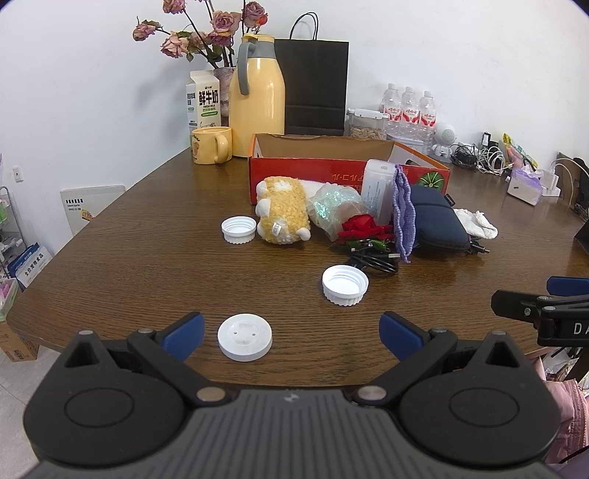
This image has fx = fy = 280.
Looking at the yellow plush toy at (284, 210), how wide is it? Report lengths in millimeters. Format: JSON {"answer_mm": 56}
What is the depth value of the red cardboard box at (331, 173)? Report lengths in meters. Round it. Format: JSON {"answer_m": 0.38}
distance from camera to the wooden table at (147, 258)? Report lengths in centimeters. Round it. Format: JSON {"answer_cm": 28}
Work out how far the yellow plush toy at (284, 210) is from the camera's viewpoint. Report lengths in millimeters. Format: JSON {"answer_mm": 280}
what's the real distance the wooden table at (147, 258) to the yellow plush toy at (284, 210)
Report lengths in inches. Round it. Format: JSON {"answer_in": 6}
